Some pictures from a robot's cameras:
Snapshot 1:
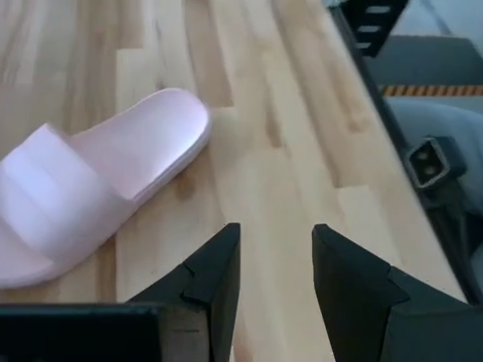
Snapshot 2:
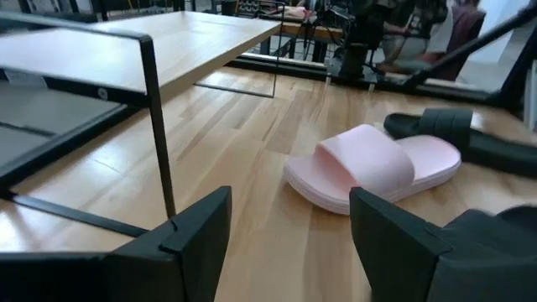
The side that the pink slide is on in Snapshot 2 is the right.
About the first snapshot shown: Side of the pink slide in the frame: left.
